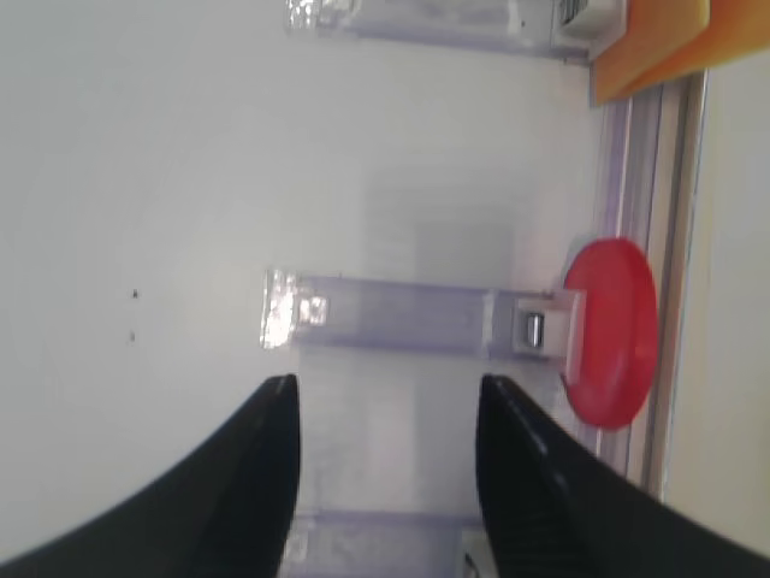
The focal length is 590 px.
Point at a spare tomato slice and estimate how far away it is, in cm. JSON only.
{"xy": [610, 332], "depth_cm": 23.9}
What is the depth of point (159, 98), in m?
0.289
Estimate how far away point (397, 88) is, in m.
0.295
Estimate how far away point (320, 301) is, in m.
0.294
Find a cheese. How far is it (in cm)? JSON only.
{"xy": [656, 43], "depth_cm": 23.6}
